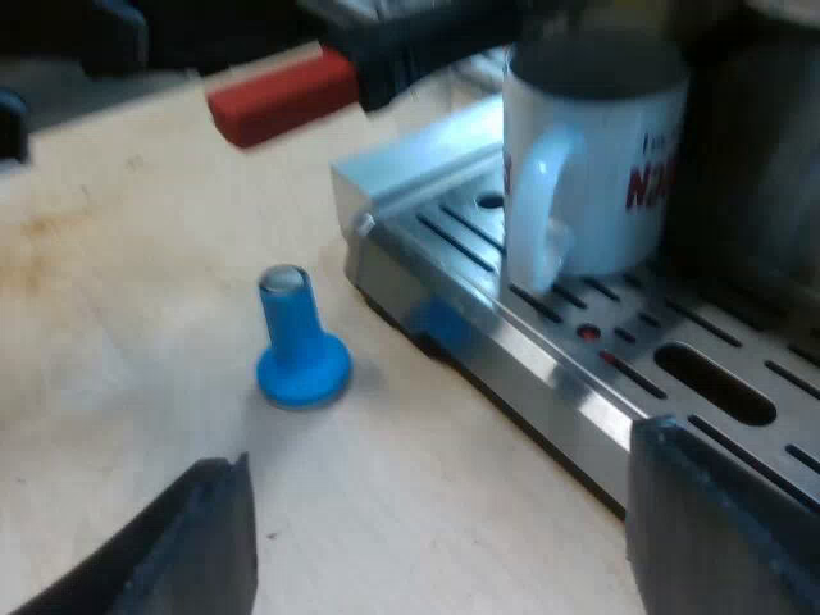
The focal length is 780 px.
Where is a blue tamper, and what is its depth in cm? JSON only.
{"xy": [303, 370], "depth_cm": 40.1}
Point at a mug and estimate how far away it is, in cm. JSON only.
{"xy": [593, 99], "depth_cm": 33.3}
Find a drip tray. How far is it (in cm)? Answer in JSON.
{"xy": [596, 355], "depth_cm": 34.3}
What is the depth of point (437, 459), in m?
0.377
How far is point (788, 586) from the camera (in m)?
0.075
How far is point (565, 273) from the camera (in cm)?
38.5
